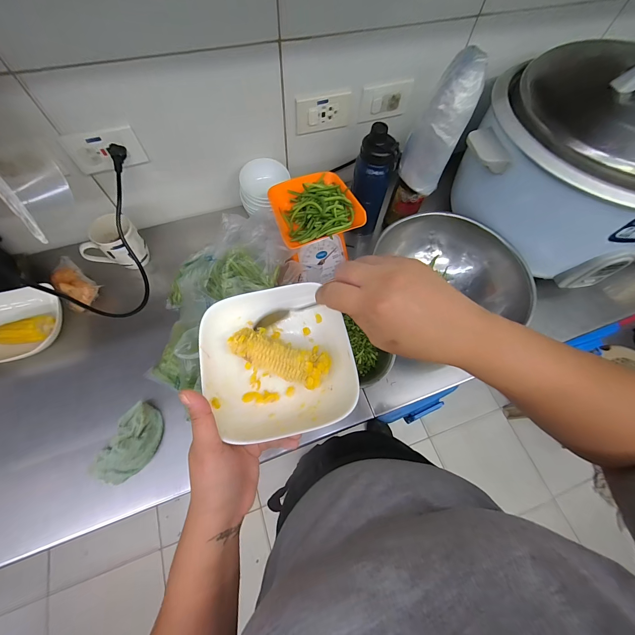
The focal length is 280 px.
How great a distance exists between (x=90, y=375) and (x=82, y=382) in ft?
0.06

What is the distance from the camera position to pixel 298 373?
28.0cm

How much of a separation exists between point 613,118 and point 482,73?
0.25 meters

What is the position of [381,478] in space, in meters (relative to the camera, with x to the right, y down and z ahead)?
(0.072, 0.181, 0.317)

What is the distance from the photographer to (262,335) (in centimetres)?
29.5

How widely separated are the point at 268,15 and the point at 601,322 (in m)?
1.09

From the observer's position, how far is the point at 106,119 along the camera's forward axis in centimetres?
59.8

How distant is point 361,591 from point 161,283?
29.51 inches

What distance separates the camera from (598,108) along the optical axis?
479mm

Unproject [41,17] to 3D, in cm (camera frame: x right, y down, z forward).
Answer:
(-54.9, -59.6, 56.2)

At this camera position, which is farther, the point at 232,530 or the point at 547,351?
the point at 232,530

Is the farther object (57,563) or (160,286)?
(57,563)

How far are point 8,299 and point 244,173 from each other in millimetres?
549

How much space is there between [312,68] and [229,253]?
0.62 metres

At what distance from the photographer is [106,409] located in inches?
21.19

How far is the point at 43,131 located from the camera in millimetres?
472

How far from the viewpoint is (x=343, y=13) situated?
0.70 meters

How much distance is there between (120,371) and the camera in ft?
1.88

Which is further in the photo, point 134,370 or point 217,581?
point 134,370

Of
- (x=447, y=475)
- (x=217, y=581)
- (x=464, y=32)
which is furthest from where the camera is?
(x=464, y=32)

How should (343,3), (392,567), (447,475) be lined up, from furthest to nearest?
(343,3) → (447,475) → (392,567)

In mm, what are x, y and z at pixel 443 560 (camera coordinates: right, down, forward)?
(83, 160, 186)

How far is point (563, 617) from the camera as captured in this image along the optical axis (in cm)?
14.6
